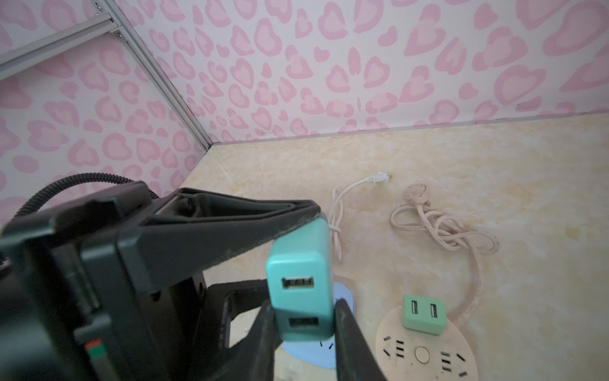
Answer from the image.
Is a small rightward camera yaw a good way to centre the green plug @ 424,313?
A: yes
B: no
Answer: A: yes
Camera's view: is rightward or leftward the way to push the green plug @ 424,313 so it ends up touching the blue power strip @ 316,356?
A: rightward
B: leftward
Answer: B: leftward
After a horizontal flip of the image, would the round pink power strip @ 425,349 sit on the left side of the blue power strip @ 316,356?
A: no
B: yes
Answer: B: yes
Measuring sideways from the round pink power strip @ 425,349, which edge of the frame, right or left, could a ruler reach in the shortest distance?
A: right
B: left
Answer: A: right
